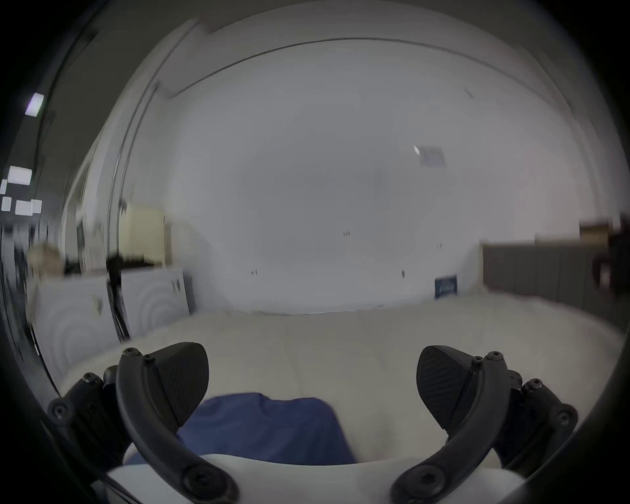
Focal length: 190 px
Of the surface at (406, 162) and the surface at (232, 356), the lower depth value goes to the surface at (232, 356).
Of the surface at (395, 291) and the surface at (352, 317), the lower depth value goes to the surface at (352, 317).
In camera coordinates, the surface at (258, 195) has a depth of 122.0 cm.
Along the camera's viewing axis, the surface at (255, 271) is 123.3 cm out.
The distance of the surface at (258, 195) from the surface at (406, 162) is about 103.1 cm.
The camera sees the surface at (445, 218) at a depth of 102.6 cm.
